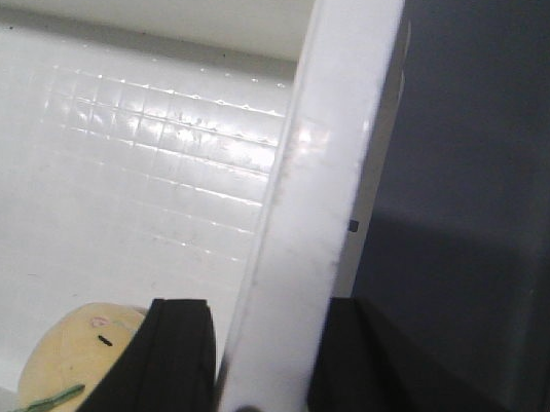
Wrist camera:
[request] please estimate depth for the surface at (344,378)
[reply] The camera is 3.4 in from the surface at (344,378).
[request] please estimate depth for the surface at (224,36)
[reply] The camera is 12.0 in from the surface at (224,36).
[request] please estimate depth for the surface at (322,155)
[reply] The camera is 3.5 in from the surface at (322,155).
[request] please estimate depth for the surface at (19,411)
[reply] The camera is 11.9 in from the surface at (19,411).
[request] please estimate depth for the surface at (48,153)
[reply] The camera is 13.9 in from the surface at (48,153).
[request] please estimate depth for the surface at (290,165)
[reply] The camera is 3.5 in from the surface at (290,165).
